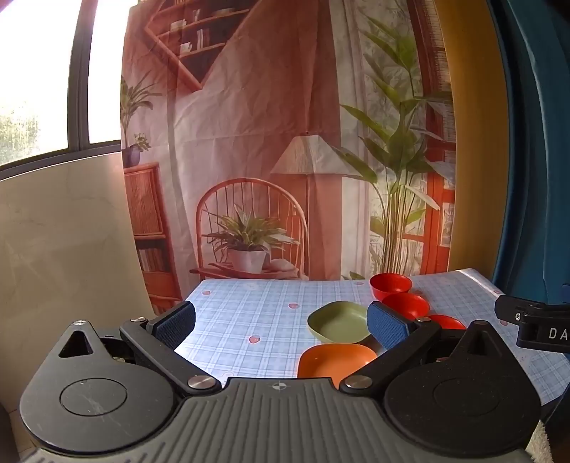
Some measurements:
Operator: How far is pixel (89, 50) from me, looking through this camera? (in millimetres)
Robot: About 838 millimetres from the camera.
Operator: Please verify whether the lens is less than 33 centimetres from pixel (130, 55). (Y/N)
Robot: N.
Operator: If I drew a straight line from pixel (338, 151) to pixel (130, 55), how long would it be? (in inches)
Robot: Roughly 38.0 inches.
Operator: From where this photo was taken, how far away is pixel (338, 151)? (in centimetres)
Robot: About 79.4 centimetres from the camera.
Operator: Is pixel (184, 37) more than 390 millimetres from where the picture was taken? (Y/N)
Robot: Y.
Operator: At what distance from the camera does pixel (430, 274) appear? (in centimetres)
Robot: I'd say 79.8 centimetres.
